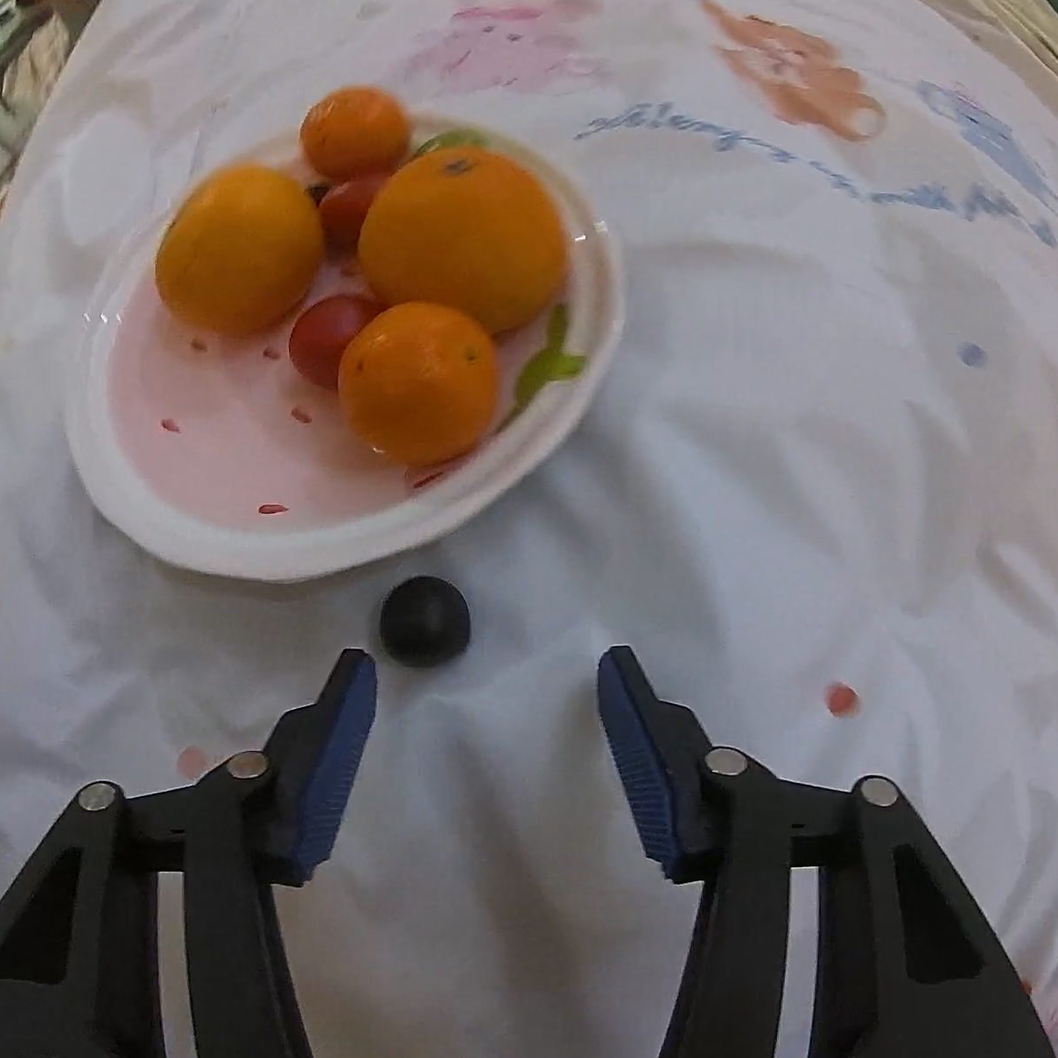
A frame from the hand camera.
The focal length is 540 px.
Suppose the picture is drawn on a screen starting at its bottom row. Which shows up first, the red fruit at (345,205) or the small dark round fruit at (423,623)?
The small dark round fruit

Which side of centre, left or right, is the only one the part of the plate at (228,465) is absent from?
Right

